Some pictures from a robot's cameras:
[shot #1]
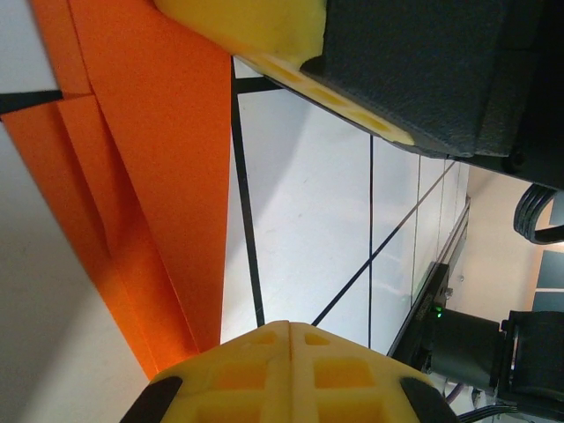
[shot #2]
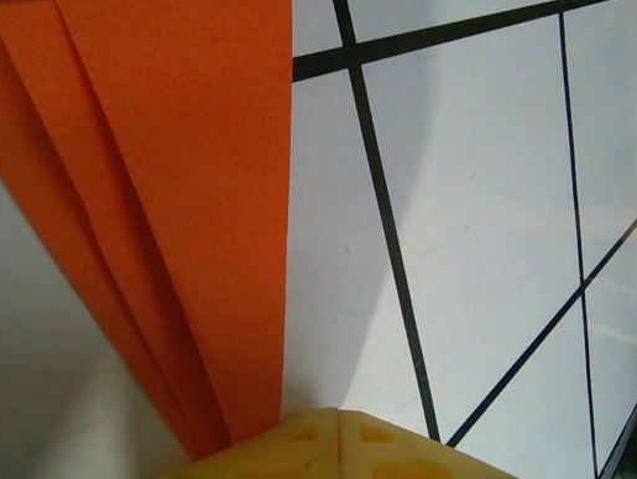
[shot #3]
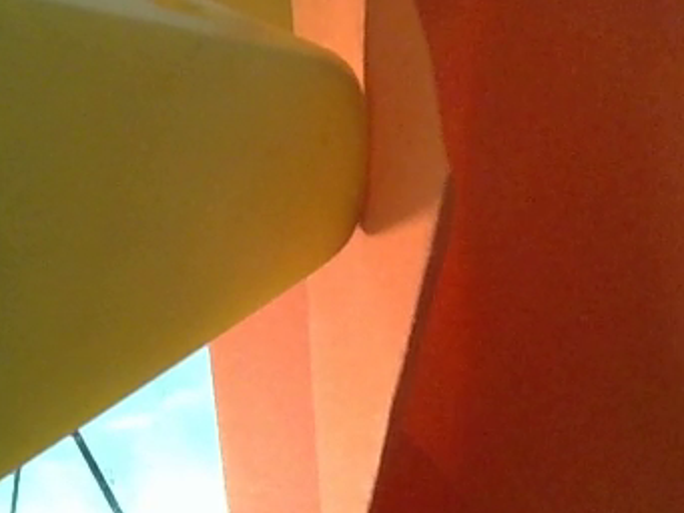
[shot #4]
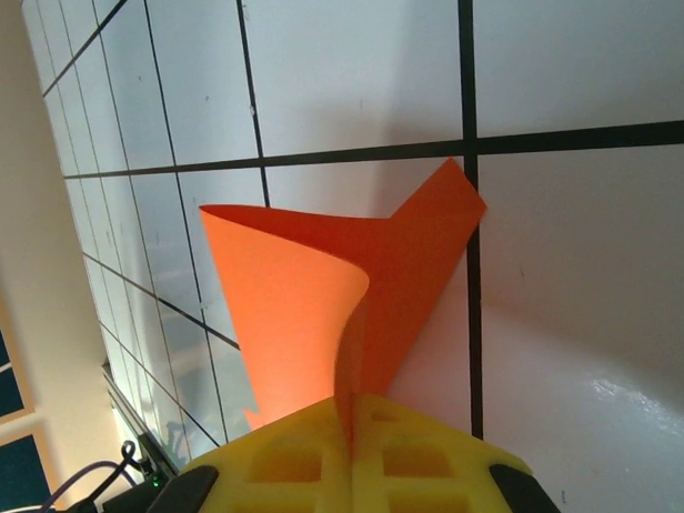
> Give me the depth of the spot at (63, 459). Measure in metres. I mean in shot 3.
roughly 0.192 metres
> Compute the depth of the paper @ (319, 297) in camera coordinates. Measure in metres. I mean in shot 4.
roughly 0.110 metres
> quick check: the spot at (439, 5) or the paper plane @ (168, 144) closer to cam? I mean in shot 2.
the paper plane @ (168, 144)
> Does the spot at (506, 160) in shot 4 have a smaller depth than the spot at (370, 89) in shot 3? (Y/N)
N
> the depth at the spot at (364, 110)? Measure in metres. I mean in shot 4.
roughly 0.130 metres
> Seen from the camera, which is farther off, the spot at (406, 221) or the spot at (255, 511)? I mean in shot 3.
the spot at (255, 511)
